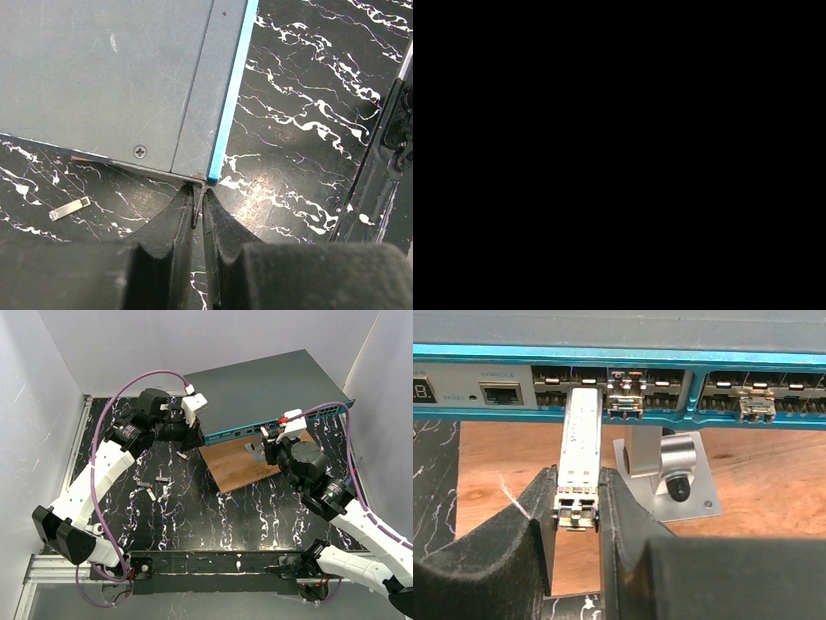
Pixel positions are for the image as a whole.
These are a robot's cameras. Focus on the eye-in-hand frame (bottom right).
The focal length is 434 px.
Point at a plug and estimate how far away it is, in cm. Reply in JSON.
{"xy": [581, 442], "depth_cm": 14.3}
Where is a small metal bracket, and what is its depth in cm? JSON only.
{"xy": [670, 472], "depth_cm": 41.0}
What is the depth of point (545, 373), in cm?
16.5
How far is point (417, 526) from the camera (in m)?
0.443
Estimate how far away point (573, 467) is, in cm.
13.6
